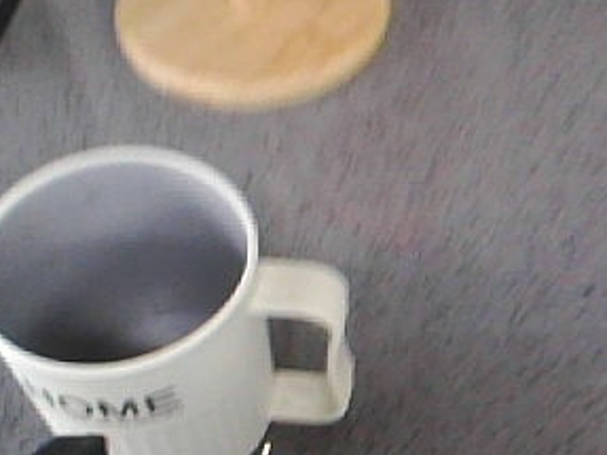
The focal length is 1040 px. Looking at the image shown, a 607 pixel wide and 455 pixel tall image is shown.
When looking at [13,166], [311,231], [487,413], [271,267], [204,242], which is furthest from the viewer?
[13,166]

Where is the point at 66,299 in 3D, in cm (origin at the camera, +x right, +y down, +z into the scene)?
(-8.0, 2.4, 35.9)

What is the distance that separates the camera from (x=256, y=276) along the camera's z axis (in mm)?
312

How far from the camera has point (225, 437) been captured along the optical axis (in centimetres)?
34.4

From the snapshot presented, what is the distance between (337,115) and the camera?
1.543 feet

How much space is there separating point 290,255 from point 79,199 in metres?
0.109

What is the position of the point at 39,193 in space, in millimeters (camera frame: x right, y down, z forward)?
(-82, -10, 332)

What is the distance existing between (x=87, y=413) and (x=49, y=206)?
0.069 metres

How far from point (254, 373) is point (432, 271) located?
0.351 ft

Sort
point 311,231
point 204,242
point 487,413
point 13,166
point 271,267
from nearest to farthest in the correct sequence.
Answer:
point 271,267 → point 204,242 → point 487,413 → point 311,231 → point 13,166

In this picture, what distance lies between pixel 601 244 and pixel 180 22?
223 mm

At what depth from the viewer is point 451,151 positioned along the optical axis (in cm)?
45.3

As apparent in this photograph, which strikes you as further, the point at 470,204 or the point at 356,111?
the point at 356,111

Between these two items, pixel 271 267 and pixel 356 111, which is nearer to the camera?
pixel 271 267

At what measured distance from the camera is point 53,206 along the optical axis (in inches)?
13.26

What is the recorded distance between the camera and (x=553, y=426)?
370 millimetres

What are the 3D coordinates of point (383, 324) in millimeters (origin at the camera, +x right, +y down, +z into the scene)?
(31, 38, 402)

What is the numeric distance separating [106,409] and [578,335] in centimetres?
18.5

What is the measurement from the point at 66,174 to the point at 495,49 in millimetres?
236

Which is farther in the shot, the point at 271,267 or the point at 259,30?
the point at 259,30

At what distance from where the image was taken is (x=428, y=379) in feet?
1.266

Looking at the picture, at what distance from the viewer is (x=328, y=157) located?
45.5cm

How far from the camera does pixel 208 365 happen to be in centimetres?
30.4
